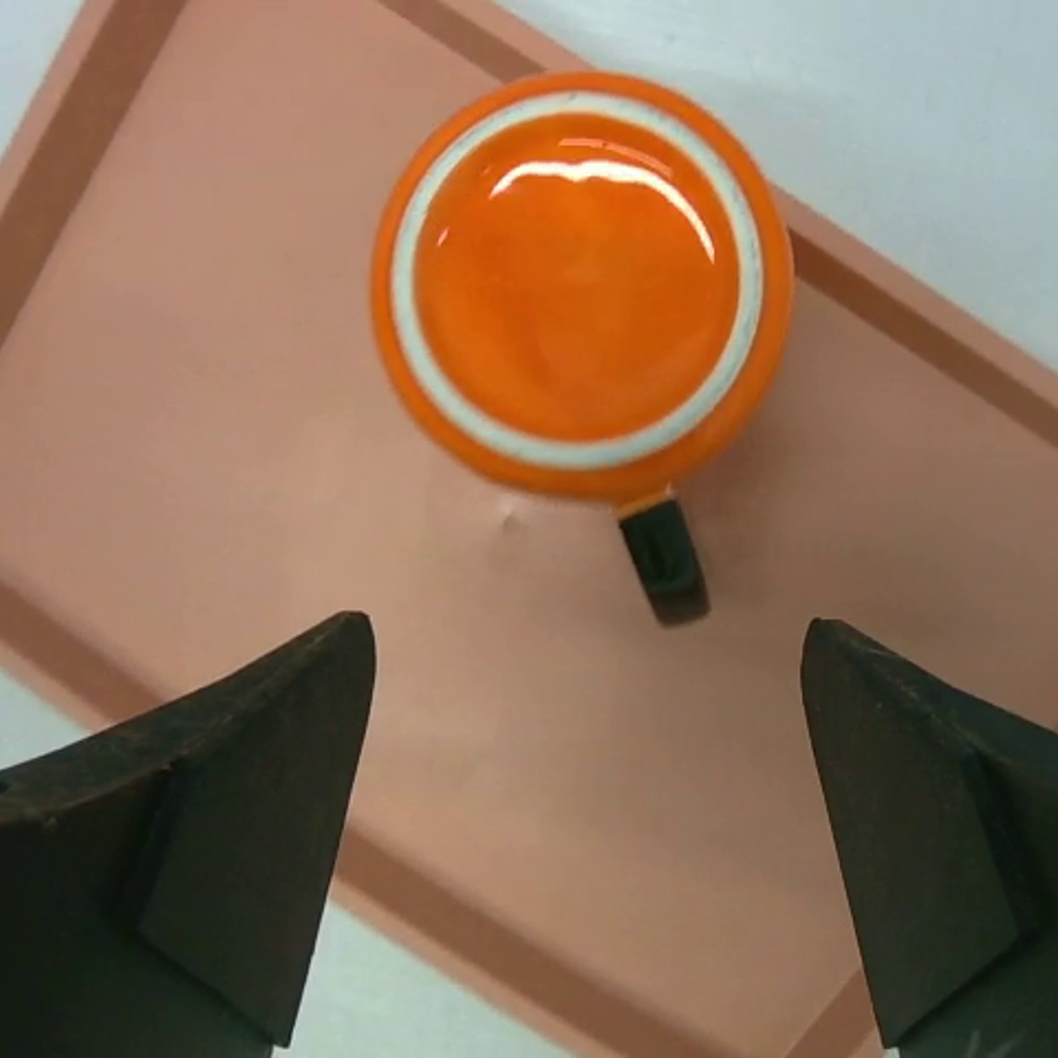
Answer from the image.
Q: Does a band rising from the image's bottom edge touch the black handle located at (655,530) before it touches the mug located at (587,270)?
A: yes
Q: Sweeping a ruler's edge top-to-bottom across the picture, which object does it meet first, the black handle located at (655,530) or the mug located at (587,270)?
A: the mug
